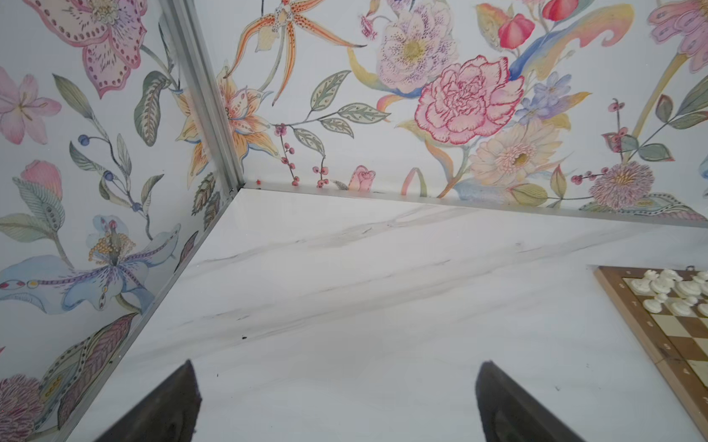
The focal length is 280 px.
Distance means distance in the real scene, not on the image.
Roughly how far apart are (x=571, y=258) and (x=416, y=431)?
33.6cm

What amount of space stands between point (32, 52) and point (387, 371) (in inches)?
18.58

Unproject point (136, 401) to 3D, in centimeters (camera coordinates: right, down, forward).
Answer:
(-23.3, 18.0, 29.1)

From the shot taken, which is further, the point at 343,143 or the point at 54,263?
the point at 343,143

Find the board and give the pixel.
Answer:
(691, 368)

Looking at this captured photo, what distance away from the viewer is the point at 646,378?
0.32 m

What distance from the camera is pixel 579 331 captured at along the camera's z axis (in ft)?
1.17

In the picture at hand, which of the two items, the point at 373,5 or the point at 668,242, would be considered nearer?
the point at 373,5

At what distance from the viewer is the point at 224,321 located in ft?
1.18

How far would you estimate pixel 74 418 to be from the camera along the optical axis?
30.4 centimetres

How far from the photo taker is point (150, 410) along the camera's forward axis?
0.07 meters

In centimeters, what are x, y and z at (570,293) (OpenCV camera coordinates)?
(28.7, 9.0, 39.7)

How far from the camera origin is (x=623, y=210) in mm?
544

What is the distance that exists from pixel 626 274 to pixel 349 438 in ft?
1.35

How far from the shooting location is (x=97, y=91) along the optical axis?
0.32 meters

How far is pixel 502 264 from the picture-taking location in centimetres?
43.3

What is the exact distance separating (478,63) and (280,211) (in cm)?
39.2

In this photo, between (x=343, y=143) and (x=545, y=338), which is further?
(x=343, y=143)
